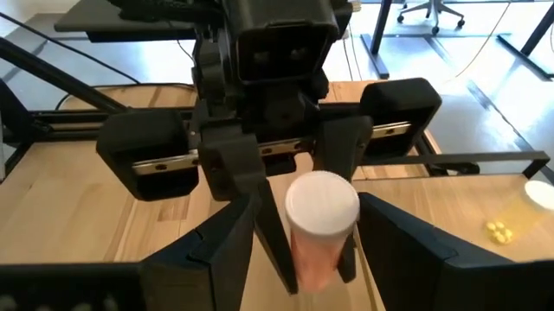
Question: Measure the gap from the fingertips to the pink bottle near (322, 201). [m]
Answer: 0.006

